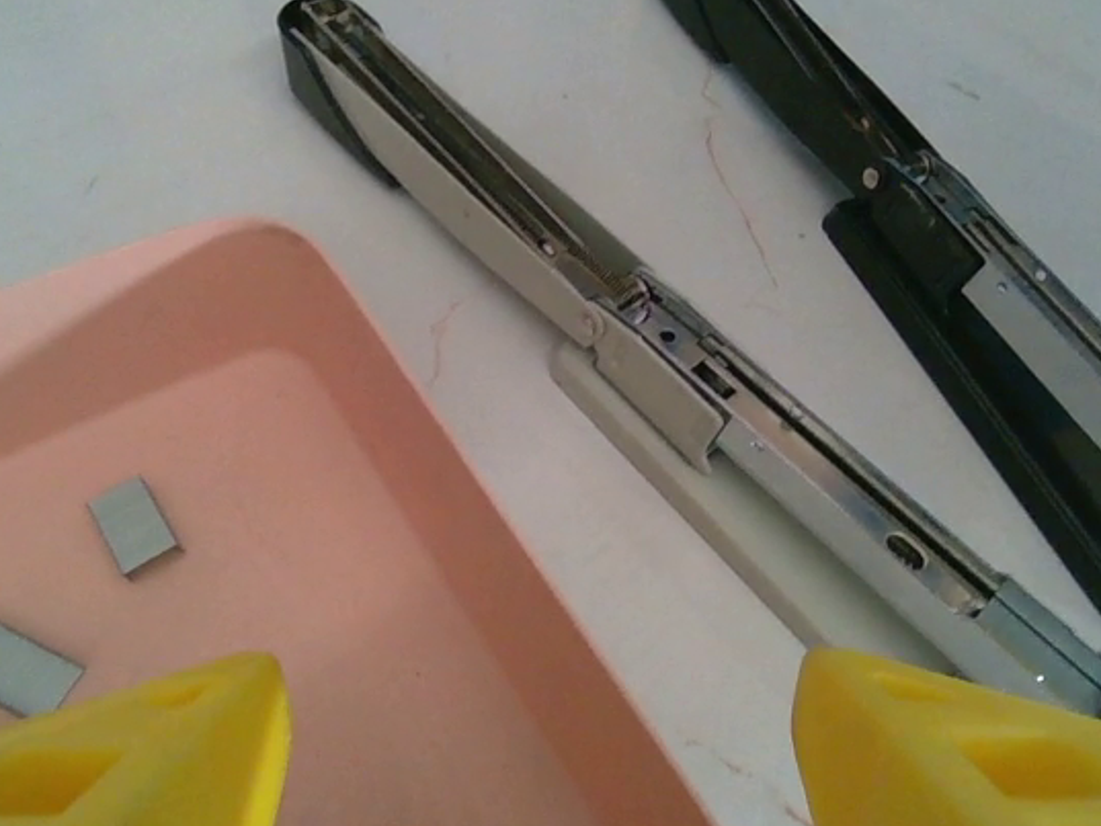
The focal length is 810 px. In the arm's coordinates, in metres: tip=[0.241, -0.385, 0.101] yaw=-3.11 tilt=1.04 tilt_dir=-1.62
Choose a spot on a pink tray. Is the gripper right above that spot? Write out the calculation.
Pink tray: pixel (415, 515)
Where the gripper would land: (484, 789)
Error right in the image ≈ -0.018 m
Error up in the image ≈ 0.057 m
Image right, in the arm's axes = (cos(yaw), sin(yaw)) = (cos(-3.11), sin(-3.11)) = (-1.000, -0.032)
Image up, in the arm's axes = (-sin(yaw), cos(yaw)) = (0.032, -1.000)
Move = error right × image right + error up × image up = -0.018 × (-1.000, -0.032) + 0.057 × (0.032, -1.000) = (0.020, -0.056) m
Target = tip + move = (0.241, -0.385) + (0.020, -0.056) = (0.261, -0.441) m
Distance to move = √(0.020² + (-0.056)²) = 0.059 m
Lined up (within 0.02 m)? 0.059 ≥ 0.02, so no
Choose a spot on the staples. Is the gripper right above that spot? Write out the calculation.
Staples: pixel (138, 523)
Where the gripper would land: (484, 789)
Error right in the image ≈ -0.077 m
Error up in the image ≈ 0.050 m
Image right, in the arm's axes = (cos(yaw), sin(yaw)) = (cos(-3.11), sin(-3.11)) = (-1.000, -0.032)
Image up, in the arm's axes = (-sin(yaw), cos(yaw)) = (0.032, -1.000)
Move = error right × image right + error up × image up = -0.077 × (-1.000, -0.032) + 0.050 × (0.032, -1.000) = (0.079, -0.048) m
Target = tip + move = (0.241, -0.385) + (0.079, -0.048) = (0.320, -0.433) m
Distance to move = √(0.079² + (-0.048)²) = 0.092 m
Lined up (within 0.02 m)? 0.092 ≥ 0.02, so no
